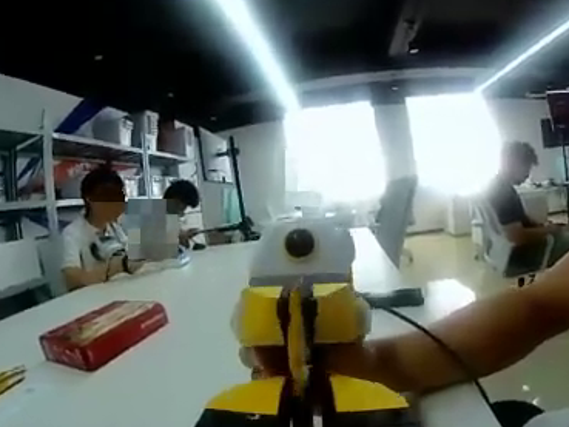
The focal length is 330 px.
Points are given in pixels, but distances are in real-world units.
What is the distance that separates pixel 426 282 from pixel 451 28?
307.3 centimetres

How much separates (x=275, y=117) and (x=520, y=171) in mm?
4037

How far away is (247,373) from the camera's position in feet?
1.306

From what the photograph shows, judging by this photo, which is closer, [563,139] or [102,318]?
[102,318]

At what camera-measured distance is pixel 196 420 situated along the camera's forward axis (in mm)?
298

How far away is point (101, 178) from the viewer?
54.52 inches

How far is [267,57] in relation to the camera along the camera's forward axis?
3.490 m

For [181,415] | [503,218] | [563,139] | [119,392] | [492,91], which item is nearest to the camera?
[181,415]

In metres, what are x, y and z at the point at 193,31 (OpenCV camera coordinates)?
(-0.996, -1.902, 2.947)

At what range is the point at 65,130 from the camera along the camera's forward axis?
9.492 ft

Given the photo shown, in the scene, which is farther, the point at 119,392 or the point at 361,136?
the point at 361,136

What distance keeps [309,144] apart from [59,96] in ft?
11.823

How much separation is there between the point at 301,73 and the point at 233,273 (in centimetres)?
411.5

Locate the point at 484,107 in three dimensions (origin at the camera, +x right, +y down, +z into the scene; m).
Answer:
(3.222, -1.799, 4.391)

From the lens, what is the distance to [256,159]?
5.121 m

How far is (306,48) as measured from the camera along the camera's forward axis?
12.588 ft

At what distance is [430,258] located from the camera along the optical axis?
3678 mm

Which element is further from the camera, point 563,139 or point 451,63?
point 451,63

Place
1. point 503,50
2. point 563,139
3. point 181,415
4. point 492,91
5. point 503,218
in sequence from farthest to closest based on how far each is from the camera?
point 492,91 → point 503,50 → point 563,139 → point 503,218 → point 181,415

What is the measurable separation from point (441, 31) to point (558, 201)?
2.730 metres

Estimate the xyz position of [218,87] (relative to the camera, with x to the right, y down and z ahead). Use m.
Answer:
(-1.015, -1.874, 4.532)

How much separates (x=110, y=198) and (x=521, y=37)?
4866 millimetres

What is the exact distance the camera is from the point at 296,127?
16.419 feet
